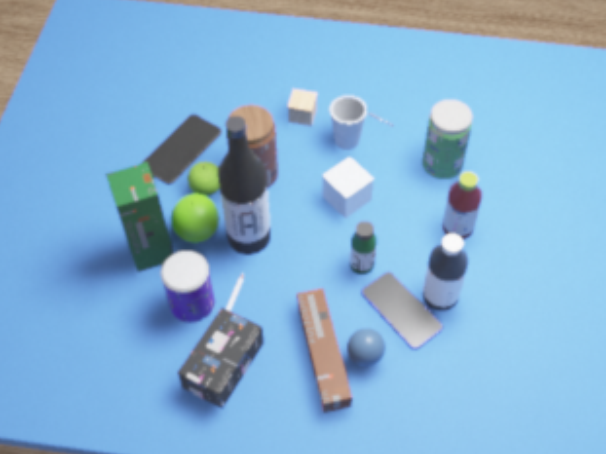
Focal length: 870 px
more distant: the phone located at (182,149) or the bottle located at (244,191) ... The phone
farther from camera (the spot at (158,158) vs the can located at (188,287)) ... The spot at (158,158)
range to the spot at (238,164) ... 133 centimeters
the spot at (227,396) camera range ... 134 centimeters
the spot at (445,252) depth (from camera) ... 133 centimeters
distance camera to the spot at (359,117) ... 161 centimeters
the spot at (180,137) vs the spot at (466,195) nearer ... The spot at (466,195)
